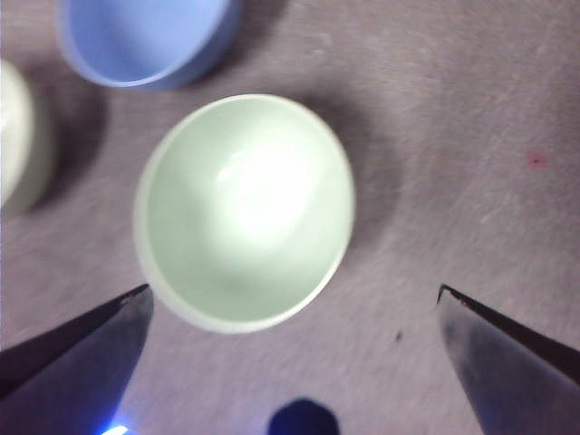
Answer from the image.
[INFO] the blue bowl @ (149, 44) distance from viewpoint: 32.7 centimeters.
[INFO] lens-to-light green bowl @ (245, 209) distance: 29.1 centimeters.
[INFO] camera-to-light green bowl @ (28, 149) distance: 29.8 centimeters.
